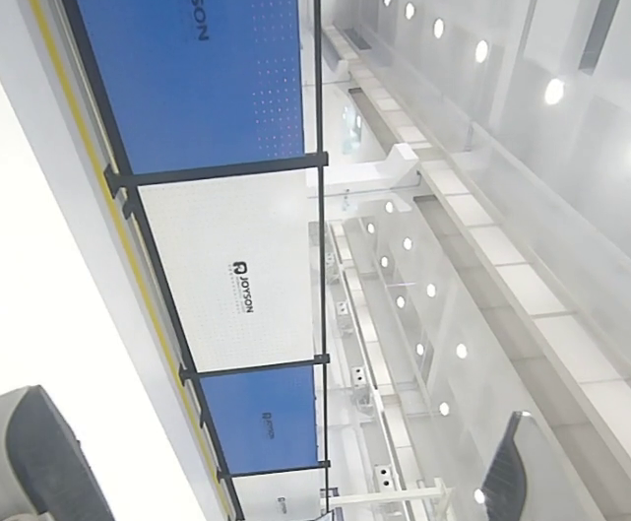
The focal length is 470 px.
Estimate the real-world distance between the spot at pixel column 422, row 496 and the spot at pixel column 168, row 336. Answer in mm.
I'd say 3808 mm.
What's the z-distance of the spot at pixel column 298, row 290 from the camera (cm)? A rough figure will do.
Its depth is about 276 cm.
